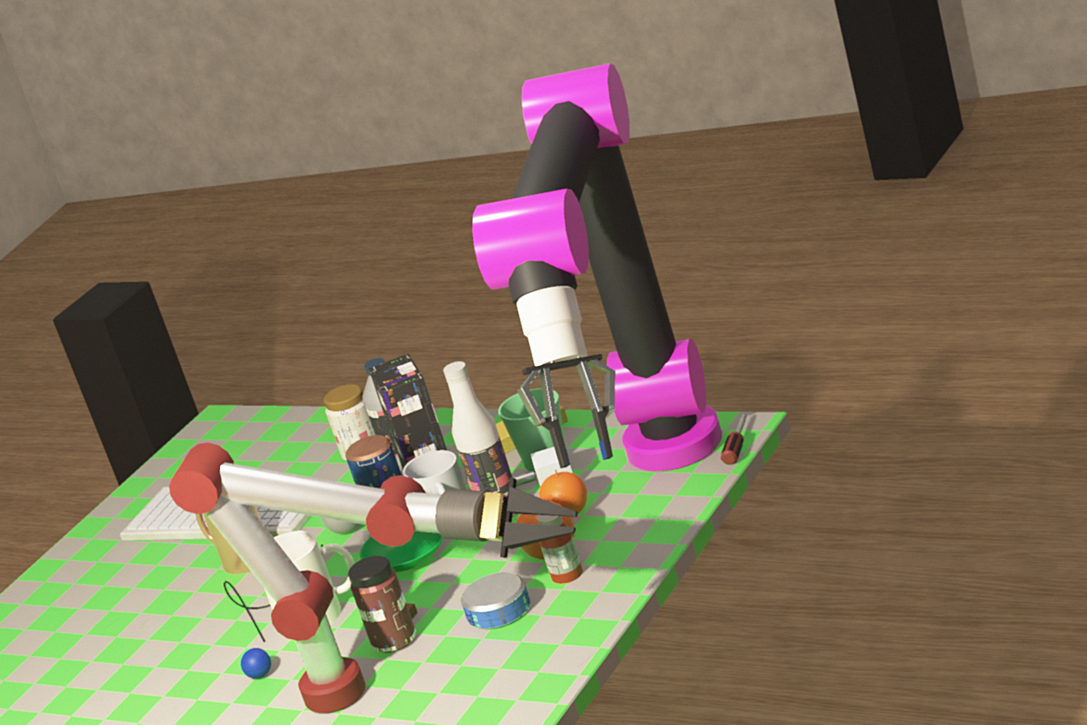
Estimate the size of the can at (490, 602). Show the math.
Real span ≈ 8.4 cm
Edges: (464, 611), (526, 590)
Apparent span = √((526 − 464)² + (611 − 590)²) = 65 px
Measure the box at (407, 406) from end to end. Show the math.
Real span ≈ 14.1 cm
Edges: (391, 360), (423, 453)
Apparent span = √((423 − 391)² + (453 − 360)²) = 98 px
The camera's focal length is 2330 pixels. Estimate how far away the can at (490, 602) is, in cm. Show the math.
Distance from the camera = focal length × real span / apparent span = 2330 × 8.4 / 65 = 301.1 cm
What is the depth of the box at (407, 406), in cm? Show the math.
Distance from the camera = focal length × real span / apparent span = 2330 × 14.1 / 98 = 335.2 cm
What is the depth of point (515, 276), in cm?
277.9
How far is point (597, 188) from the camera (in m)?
3.017
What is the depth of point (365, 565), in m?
2.944
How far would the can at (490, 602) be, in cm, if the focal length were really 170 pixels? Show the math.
Distance from the camera = focal length × real span / apparent span = 170 × 8.4 / 65 = 22.0 cm
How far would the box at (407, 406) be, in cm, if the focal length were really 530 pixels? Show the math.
Distance from the camera = focal length × real span / apparent span = 530 × 14.1 / 98 = 76.3 cm
